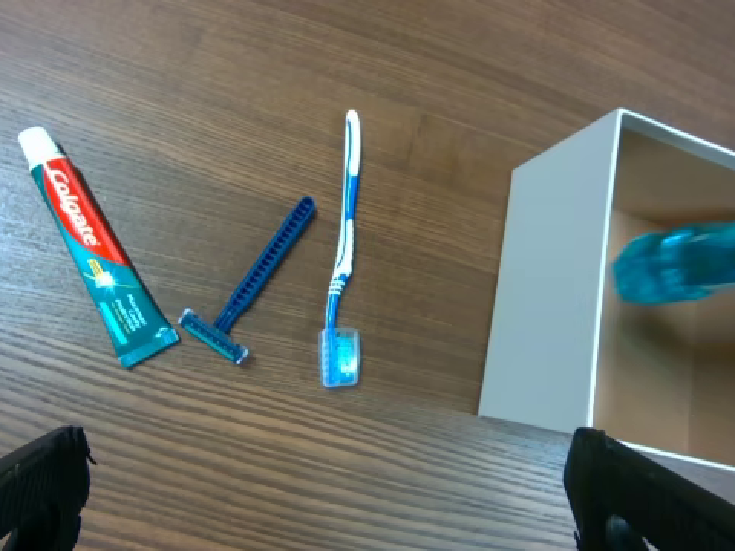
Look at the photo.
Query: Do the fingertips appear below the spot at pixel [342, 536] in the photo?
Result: No.
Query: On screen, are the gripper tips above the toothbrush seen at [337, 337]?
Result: No.
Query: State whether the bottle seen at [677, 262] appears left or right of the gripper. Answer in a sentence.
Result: In this image, the bottle seen at [677, 262] sits on the gripper's right.
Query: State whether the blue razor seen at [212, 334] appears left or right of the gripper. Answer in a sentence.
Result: In this image, the blue razor seen at [212, 334] sits on the gripper's left.
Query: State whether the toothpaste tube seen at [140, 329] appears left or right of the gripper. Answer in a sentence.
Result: In this image, the toothpaste tube seen at [140, 329] sits on the gripper's left.
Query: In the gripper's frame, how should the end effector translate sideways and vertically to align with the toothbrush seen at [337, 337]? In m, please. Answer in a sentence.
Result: It's 0.005 m right and 0.100 m down in the gripper's frame.
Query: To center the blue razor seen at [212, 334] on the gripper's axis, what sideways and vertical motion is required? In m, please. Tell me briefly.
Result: Shift 0.069 m left and 0.088 m down.
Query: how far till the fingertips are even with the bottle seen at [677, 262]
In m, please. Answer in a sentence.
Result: Depth-wise, along the approach, the bottle seen at [677, 262] lies in front of the fingers by 0.179 m.
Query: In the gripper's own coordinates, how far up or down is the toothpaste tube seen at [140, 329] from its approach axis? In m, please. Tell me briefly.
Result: Move 0.080 m down.
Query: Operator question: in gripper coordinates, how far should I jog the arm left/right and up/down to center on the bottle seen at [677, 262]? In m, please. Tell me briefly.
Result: Shift 0.194 m right and 0.041 m down.
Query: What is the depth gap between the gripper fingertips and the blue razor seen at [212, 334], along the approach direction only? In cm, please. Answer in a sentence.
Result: The approach depth from the fingertips to the blue razor seen at [212, 334] is about 17.8 cm.
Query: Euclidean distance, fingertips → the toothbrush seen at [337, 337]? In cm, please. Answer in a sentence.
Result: The Euclidean distance from the gripper fingertips to the toothbrush seen at [337, 337] is 21.9 cm.
